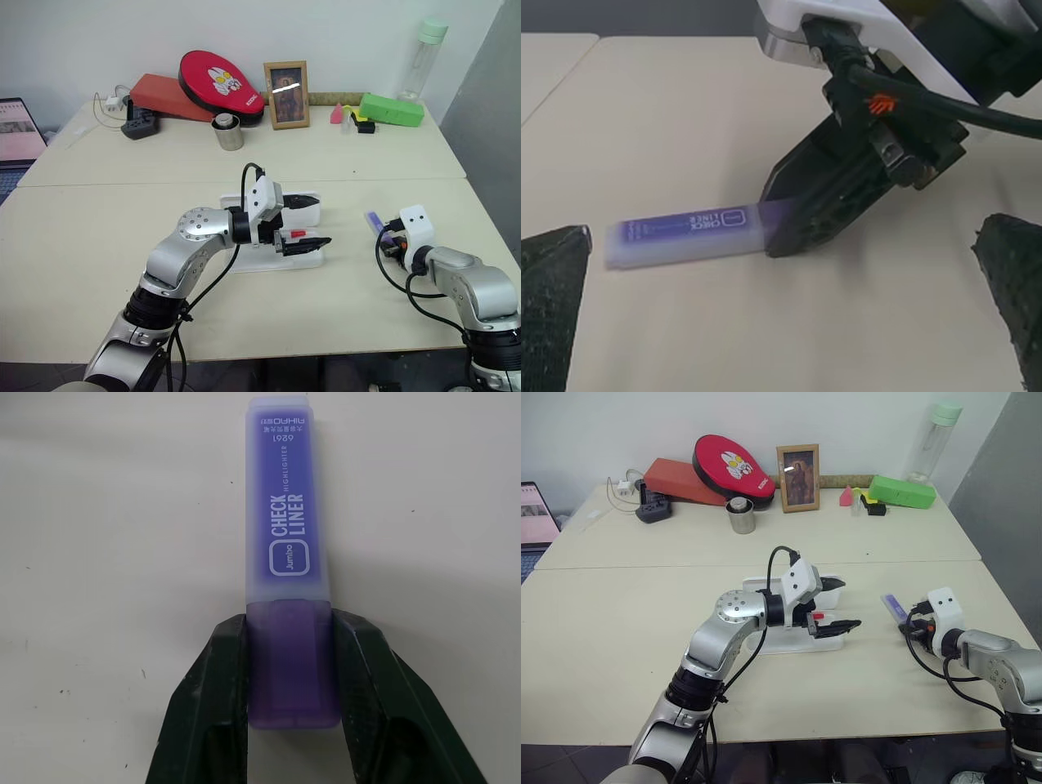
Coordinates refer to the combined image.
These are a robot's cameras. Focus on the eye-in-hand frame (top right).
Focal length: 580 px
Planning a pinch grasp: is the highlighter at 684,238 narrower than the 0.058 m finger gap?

yes

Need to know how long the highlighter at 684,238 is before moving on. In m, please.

The overall length of the highlighter at 684,238 works out to 0.088 m.

